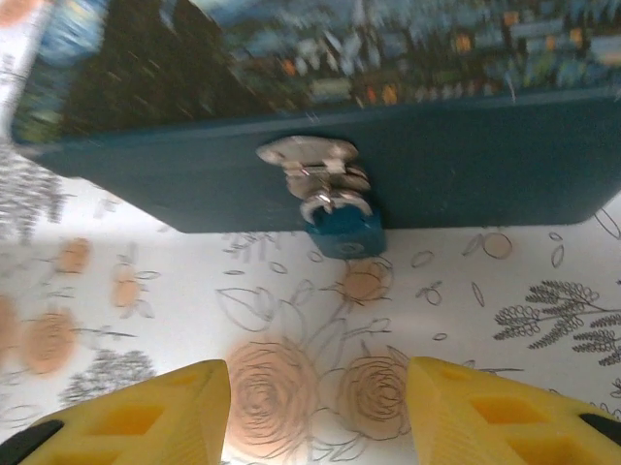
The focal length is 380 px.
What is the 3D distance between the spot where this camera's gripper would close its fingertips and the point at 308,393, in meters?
0.044

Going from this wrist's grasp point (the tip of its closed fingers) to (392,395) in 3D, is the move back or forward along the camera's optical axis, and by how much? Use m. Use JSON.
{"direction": "forward", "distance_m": 0.031}

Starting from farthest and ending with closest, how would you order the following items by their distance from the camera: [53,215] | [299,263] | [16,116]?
[53,215] > [299,263] > [16,116]

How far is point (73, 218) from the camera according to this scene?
0.189 metres

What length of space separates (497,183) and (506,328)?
0.169 ft

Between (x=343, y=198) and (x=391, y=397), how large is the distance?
0.227 ft

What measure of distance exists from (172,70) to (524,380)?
0.135 m

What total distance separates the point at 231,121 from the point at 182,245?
9.5cm

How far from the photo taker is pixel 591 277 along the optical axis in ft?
0.395

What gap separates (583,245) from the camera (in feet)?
0.408

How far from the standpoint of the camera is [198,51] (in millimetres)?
94

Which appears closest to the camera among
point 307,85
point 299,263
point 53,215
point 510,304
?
point 307,85

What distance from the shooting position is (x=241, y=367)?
0.463 feet

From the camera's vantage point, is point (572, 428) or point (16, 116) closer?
point (572, 428)

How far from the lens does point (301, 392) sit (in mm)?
132

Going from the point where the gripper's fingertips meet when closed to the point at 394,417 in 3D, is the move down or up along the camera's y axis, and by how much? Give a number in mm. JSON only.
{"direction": "down", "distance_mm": 25}

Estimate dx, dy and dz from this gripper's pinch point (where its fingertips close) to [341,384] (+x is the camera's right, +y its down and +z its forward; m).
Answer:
(0.009, 0.017, 0.036)

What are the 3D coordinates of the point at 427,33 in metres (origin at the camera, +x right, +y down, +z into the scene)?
(0.023, -0.040, 0.076)

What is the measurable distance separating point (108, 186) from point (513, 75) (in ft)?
0.375

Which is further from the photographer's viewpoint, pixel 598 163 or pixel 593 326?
pixel 593 326

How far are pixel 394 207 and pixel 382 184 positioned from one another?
0.062 ft

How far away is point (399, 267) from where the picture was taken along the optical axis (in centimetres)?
13.8

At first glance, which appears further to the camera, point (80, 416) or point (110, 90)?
point (110, 90)

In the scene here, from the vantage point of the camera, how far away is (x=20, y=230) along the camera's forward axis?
196mm

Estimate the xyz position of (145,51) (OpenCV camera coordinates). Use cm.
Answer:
(-4.4, -4.8, 10.0)

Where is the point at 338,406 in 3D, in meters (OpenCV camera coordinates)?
(0.009, 0.059, 0.128)

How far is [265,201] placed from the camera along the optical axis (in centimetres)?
12.4
